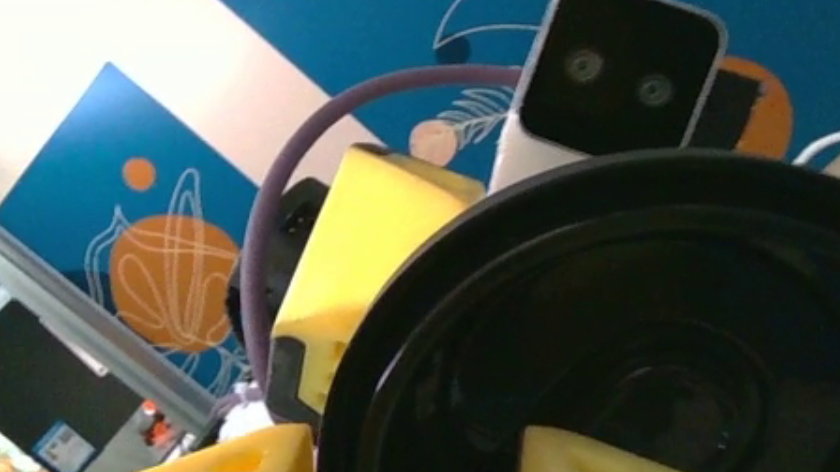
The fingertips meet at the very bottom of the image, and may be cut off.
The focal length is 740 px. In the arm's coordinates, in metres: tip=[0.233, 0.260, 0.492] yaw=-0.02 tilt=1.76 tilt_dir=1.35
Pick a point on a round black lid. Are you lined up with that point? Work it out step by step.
Round black lid: pixel (674, 309)
Going straight down, the gripper lands at: (417, 460)
Gap right in the picture ≈ 0.036 m
Gap up in the picture ≈ 0.010 m
Picture right, in the arm's axes = (cos(yaw), sin(yaw)) = (cos(-0.02), sin(-0.02)) = (1.000, -0.020)
Picture up, in the arm's axes = (-sin(yaw), cos(yaw)) = (0.020, 1.000)
Move = gap right × picture right + gap up × picture up = 0.036 × (1.000, -0.020) + 0.010 × (0.020, 1.000) = (0.036, 0.009) m
Goal = tip + move = (0.233, 0.260) + (0.036, 0.009) = (0.269, 0.269) m
Length of the move = √(0.036² + 0.009²) = 0.037 m
Lined up (within 0.02 m)? 0.037 ≥ 0.02, so no
